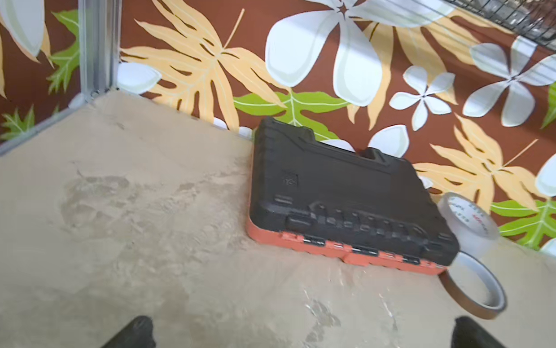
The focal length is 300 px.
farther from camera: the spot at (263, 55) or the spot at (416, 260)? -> The more distant is the spot at (263, 55).
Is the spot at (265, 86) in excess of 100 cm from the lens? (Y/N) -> N
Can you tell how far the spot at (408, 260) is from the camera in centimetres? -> 35.2 cm or so.
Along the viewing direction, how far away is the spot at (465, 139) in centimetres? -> Its depth is about 48.2 cm.
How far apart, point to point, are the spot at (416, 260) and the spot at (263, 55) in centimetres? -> Best guess: 34.5 cm.
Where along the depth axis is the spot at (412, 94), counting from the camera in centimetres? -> I'd estimate 45.7 cm.
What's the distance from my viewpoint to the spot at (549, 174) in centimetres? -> Depth: 48.9 cm.
